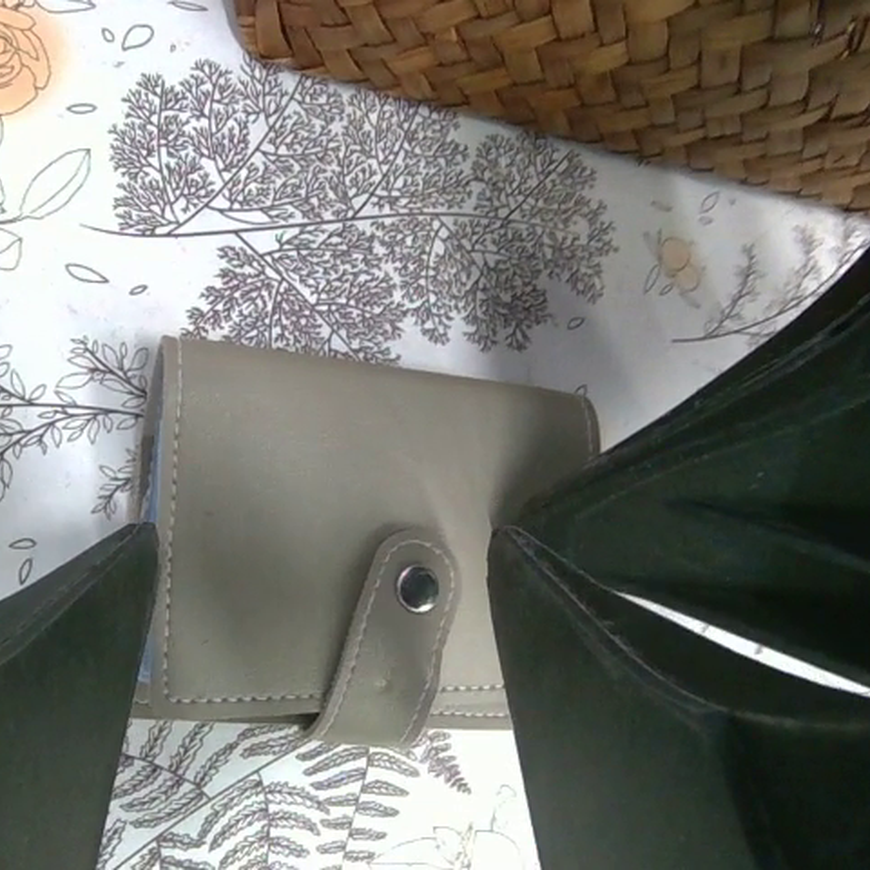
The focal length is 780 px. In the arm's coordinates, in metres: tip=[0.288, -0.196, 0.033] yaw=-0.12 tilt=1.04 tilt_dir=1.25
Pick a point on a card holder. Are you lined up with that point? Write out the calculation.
Card holder: at (334, 470)
Spot straight below the gripper: (312, 541)
Gap right in the picture ≈ 0.004 m
Gap up in the picture ≈ 0.015 m
Picture right, in the arm's axes = (cos(yaw), sin(yaw)) = (cos(-0.12), sin(-0.12)) = (0.993, -0.120)
Picture up, in the arm's axes = (-sin(yaw), cos(yaw)) = (0.120, 0.993)
Move = gap right × picture right + gap up × picture up = 0.004 × (0.993, -0.120) + 0.015 × (0.120, 0.993) = (0.006, 0.014) m
Target = tip + move = (0.288, -0.196) + (0.006, 0.014) = (0.294, -0.182) m
Length of the move = √(0.006² + 0.014²) = 0.015 m
Lined up (within 0.02 m)? 0.015 < 0.02, so yes
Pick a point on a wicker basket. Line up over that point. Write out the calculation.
Wicker basket: at (798, 95)
Spot straight below the gripper: (312, 541)
Gap right in the picture ≈ 0.107 m
Gap up in the picture ≈ 0.103 m
Picture right, in the arm's axes = (cos(yaw), sin(yaw)) = (cos(-0.12), sin(-0.12)) = (0.993, -0.120)
Picture up, in the arm's axes = (-sin(yaw), cos(yaw)) = (0.120, 0.993)
Move = gap right × picture right + gap up × picture up = 0.107 × (0.993, -0.120) + 0.103 × (0.120, 0.993) = (0.119, 0.089) m
Target = tip + move = (0.288, -0.196) + (0.119, 0.089) = (0.407, -0.107) m
Length of the move = √(0.119² + 0.089²) = 0.149 m
Lined up before moving (within 0.02 m)? 0.149 ≥ 0.02, so no
